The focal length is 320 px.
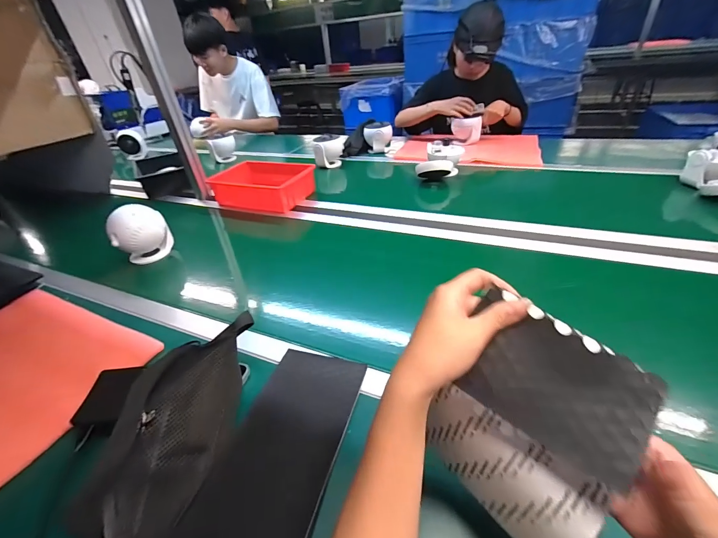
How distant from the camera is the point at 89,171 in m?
1.128

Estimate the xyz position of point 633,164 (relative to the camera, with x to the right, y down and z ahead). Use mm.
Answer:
(950, -362, 1117)

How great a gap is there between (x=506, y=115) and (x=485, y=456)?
141.5cm

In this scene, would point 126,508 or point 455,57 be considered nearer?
point 126,508

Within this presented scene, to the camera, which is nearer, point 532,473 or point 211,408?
point 532,473

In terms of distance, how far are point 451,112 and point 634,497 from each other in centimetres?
130.9

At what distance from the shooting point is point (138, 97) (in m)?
1.586

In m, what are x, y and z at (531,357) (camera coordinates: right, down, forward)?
(0.128, 0.066, 0.241)

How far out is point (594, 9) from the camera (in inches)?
68.66

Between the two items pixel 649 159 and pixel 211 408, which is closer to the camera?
pixel 211 408

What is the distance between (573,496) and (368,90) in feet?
8.278

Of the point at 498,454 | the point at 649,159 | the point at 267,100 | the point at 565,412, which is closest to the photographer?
the point at 565,412

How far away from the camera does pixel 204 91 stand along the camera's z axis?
6.191ft

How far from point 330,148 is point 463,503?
116.1 cm

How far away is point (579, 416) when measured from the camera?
222 mm

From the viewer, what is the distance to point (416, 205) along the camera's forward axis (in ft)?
3.518

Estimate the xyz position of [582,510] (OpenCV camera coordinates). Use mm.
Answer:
(150, 163, 217)

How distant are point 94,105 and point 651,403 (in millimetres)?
2424

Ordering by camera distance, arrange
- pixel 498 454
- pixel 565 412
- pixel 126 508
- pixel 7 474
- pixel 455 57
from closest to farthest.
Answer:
pixel 565 412 < pixel 498 454 < pixel 126 508 < pixel 7 474 < pixel 455 57

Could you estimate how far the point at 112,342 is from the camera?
1.820 ft

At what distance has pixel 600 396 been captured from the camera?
226mm

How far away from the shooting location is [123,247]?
2.466 feet

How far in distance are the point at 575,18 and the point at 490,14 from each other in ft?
3.637
